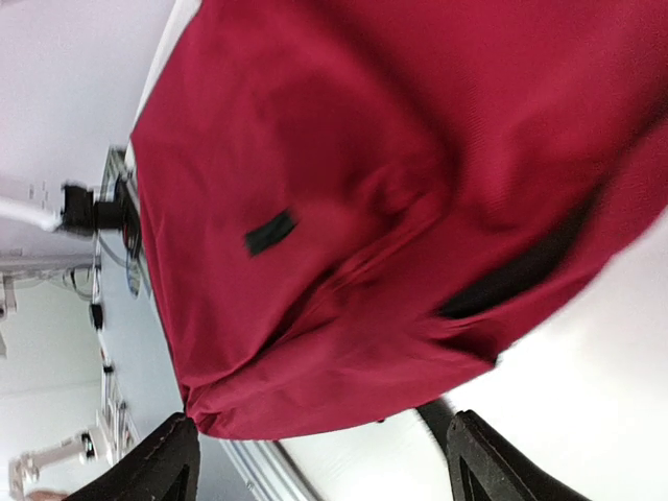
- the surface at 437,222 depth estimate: 12 cm.
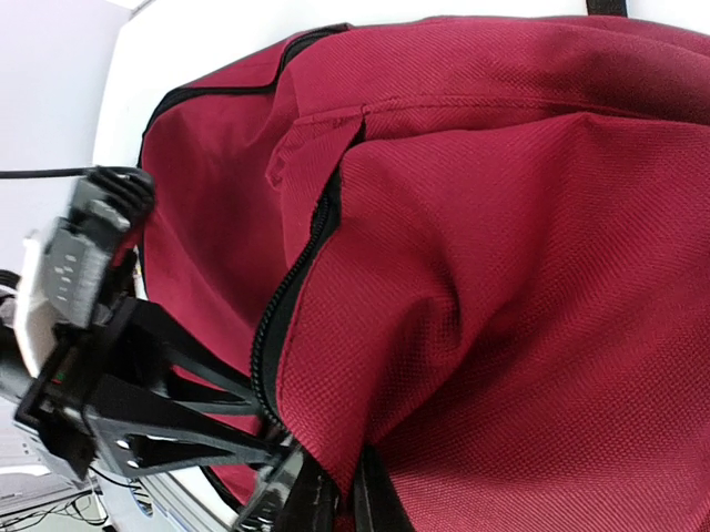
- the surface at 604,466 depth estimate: 8 cm.
